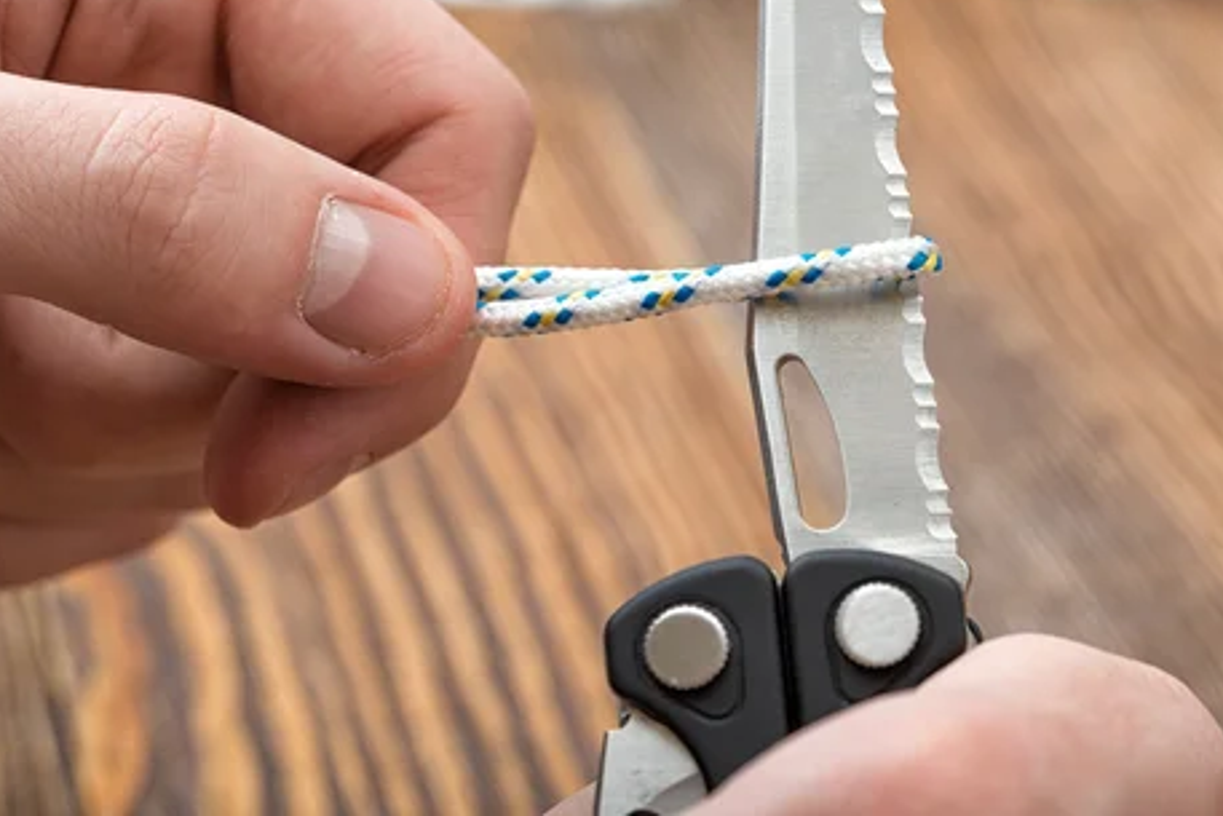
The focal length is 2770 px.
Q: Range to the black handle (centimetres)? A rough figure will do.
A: 26
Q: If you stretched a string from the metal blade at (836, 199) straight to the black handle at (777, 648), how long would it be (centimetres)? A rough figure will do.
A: 5
